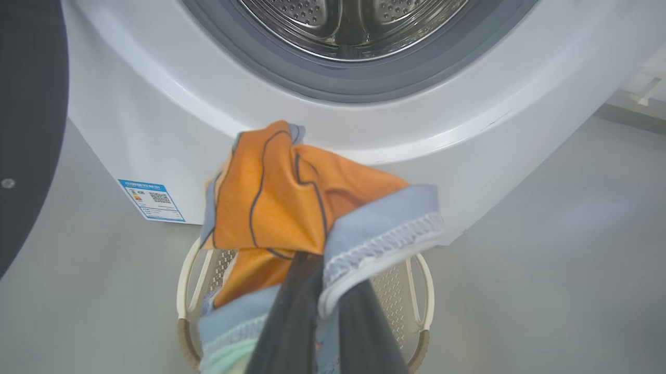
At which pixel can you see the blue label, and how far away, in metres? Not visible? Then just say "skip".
x=151, y=199, 0.403 m
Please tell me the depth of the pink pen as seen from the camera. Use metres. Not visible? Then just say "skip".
skip
